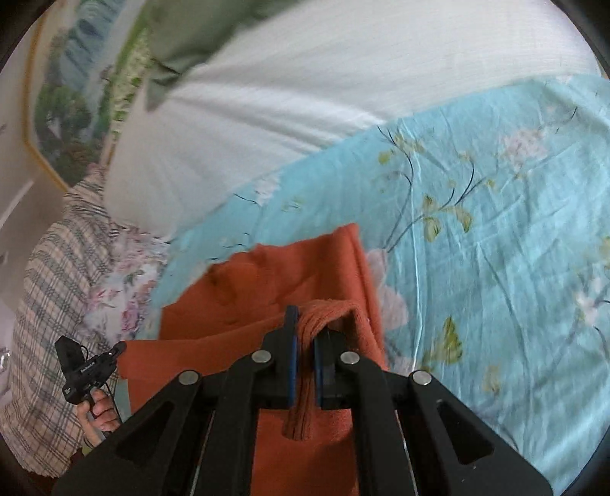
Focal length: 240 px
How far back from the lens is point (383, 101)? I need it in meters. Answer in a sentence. From where the picture was taken, point (383, 101) is about 0.294m away.
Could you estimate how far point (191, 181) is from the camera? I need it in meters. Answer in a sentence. In this image, the depth of point (191, 181) is roughly 0.470m.
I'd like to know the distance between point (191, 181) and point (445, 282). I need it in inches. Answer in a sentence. distance from point (191, 181) to point (445, 282) is roughly 20.1in
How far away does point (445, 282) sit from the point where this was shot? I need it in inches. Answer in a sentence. Point (445, 282) has a depth from the camera of 6.3in.
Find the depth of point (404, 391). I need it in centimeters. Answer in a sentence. Point (404, 391) has a depth from the camera of 6.4cm.
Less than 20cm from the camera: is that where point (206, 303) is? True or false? False.
